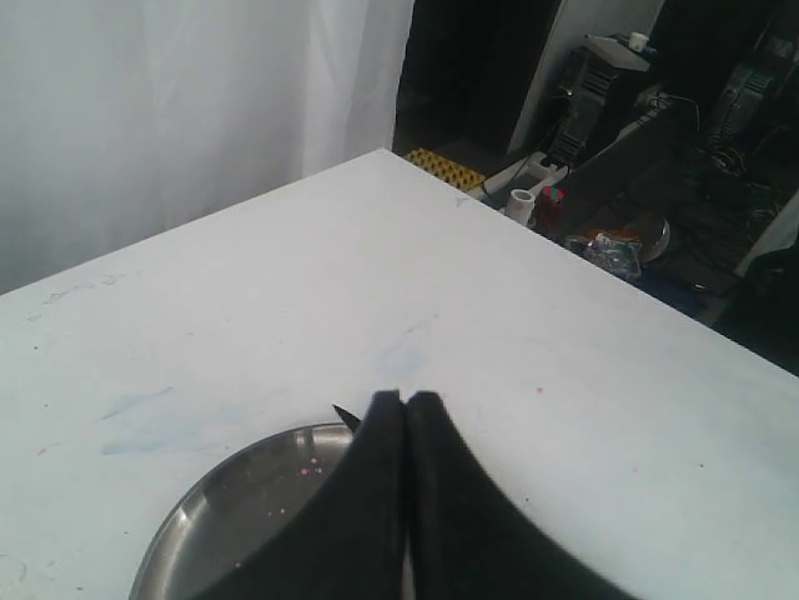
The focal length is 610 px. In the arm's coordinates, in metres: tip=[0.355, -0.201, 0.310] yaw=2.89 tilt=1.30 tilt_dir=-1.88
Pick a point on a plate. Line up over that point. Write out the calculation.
Plate: pixel (242, 503)
Going straight down, the gripper lands: below the image
Error right in the image ≈ -0.051 m
Error up in the image ≈ 0.167 m
Image right, in the arm's axes = (cos(yaw), sin(yaw)) = (cos(2.89), sin(2.89)) = (-0.969, 0.249)
Image up, in the arm's axes = (-sin(yaw), cos(yaw)) = (-0.249, -0.969)
Move = error right × image right + error up × image up = -0.051 × (-0.969, 0.249) + 0.167 × (-0.249, -0.969) = (0.008, -0.175) m
New position = tip + move = (0.355, -0.201) + (0.008, -0.175) = (0.363, -0.376) m
Length of the move = √(0.008² + (-0.175)²) = 0.175 m
Lined up before the move (within 0.02 m)? 0.175 ≥ 0.02, so no
